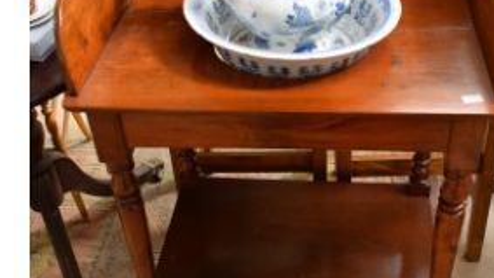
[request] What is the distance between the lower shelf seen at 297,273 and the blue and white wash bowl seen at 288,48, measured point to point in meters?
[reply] around 0.63 m
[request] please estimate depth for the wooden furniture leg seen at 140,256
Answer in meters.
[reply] around 1.81 m
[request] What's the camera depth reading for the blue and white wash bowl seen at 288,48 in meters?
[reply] around 1.59 m
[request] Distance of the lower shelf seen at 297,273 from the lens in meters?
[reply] around 2.03 m
